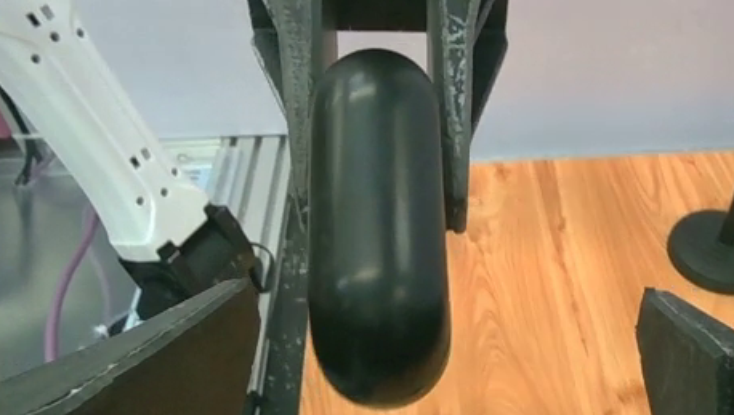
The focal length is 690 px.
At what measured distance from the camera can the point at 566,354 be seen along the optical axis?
59.2 centimetres

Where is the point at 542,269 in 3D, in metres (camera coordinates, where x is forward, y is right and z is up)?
(0.668, 0.176, -0.062)

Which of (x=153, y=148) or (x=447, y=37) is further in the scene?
(x=153, y=148)

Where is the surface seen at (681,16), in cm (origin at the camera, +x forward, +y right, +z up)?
(73.3, 35.4, 21.6)

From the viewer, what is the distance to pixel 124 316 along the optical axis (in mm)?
678

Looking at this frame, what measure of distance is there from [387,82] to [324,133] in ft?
0.05

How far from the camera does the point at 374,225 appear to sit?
11.1 centimetres

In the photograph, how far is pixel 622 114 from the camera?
0.82 meters

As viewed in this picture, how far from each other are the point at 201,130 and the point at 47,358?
327mm

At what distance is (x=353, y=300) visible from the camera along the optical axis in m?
0.11

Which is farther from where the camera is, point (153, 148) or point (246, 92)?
point (246, 92)

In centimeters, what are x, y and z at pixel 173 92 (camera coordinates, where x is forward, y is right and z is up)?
(83.7, -21.8, 13.3)

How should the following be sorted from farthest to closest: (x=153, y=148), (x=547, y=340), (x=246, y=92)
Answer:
1. (x=246, y=92)
2. (x=547, y=340)
3. (x=153, y=148)

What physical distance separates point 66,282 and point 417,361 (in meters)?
0.65

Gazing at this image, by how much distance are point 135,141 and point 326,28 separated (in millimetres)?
381

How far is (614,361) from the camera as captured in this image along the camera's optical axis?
0.58 m

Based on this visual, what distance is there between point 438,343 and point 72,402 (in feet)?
0.17

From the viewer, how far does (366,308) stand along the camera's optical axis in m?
0.11

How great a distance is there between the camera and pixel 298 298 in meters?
0.68

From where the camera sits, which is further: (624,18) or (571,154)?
(571,154)

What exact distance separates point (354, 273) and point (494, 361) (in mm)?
518

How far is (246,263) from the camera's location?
22.81 inches

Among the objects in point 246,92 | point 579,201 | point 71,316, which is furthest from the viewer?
point 246,92
